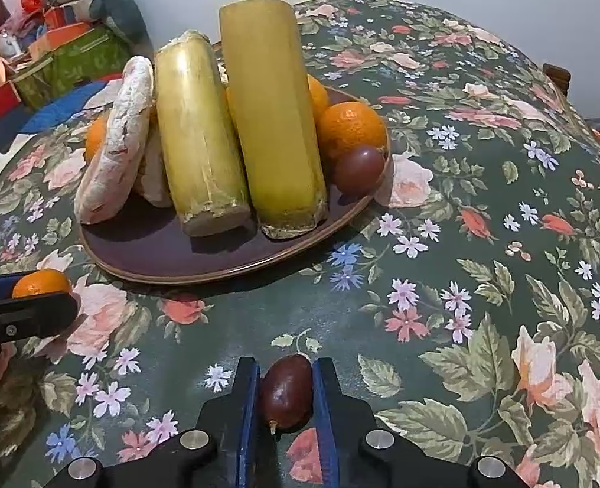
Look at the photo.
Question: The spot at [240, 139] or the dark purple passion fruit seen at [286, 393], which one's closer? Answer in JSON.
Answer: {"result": "dark purple passion fruit seen at [286, 393]"}

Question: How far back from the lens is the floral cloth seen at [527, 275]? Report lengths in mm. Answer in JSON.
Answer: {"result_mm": 150}

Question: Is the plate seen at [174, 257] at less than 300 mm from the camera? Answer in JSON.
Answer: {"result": true}

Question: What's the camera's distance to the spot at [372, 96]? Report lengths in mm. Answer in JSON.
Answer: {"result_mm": 289}

